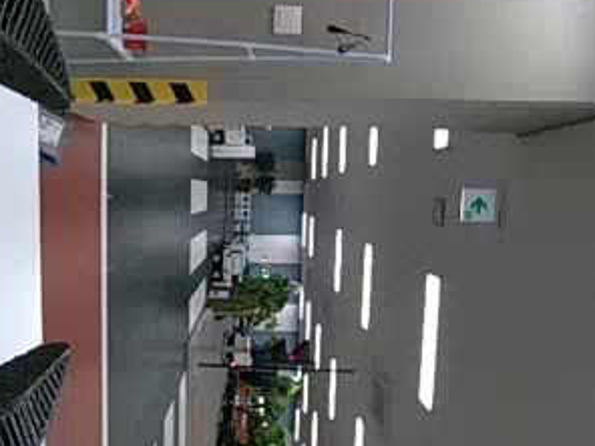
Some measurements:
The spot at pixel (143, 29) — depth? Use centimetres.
Around 177.7 centimetres.

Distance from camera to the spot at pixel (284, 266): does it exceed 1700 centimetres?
No.

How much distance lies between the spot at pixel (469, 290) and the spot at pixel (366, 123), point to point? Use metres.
Estimated: 1.675 metres.

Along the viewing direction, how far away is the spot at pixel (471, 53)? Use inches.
That's 79.7 inches.

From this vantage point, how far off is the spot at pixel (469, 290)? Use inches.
138.0 inches.

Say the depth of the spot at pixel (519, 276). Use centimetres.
Somewhere near 287.9 centimetres.

